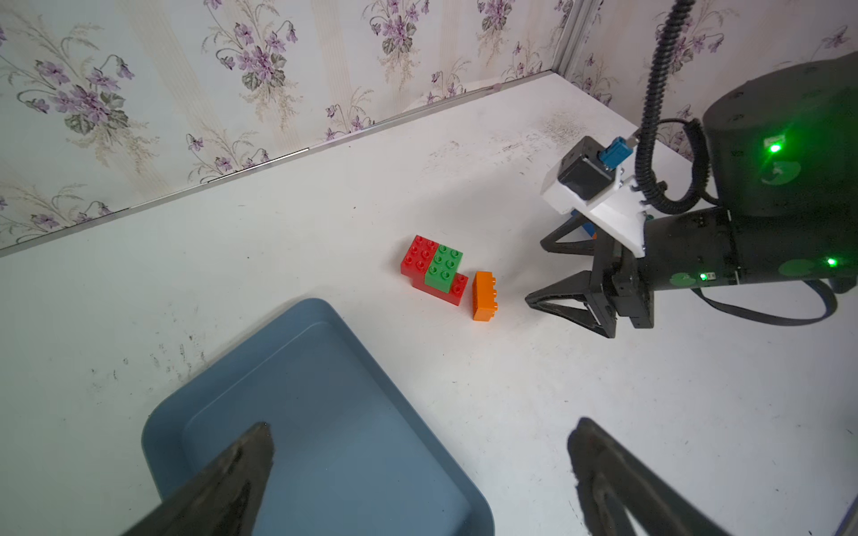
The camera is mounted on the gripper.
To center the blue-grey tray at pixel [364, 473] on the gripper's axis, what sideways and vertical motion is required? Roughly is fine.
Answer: In the plane normal to the approach direction, the tool must move to align with the blue-grey tray by 55 mm to the left and 203 mm down.
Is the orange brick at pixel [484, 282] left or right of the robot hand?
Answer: Horizontally, the orange brick at pixel [484, 282] is offset from the gripper to the right.
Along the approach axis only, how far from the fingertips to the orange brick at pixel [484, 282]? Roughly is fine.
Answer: The gripper's remaining advance to be level with the orange brick at pixel [484, 282] is 250 mm.
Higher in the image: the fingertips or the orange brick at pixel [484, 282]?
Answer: The orange brick at pixel [484, 282] is higher in the image.
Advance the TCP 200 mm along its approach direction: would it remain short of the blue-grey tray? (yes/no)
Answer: No
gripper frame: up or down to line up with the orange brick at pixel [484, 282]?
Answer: In the gripper frame, the vertical direction toward the orange brick at pixel [484, 282] is down.
